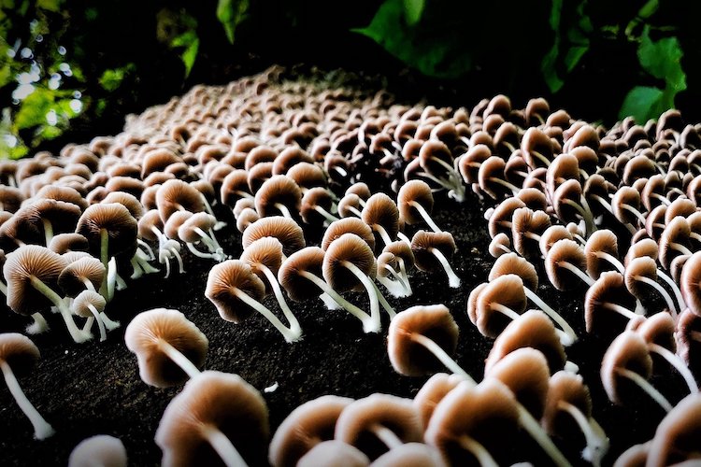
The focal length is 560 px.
- the mushroom seen at <165, 346> real width (mm): 12
- the mushroom cap seen at <379, 416> distance from viewpoint (mm): 65
- estimated 3D distance, the mushroom cap seen at <379, 416> to the mushroom stem seen at <344, 304> (mm): 41
